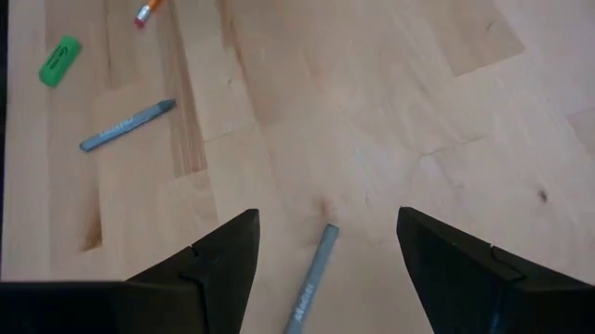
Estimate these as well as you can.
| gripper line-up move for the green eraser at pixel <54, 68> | 23 centimetres to the left / 5 centimetres up |
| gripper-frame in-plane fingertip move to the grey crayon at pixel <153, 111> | 13 centimetres to the left / 1 centimetre up |
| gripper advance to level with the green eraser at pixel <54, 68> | 19 centimetres |
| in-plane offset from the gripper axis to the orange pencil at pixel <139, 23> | 16 centimetres to the left / 8 centimetres up |
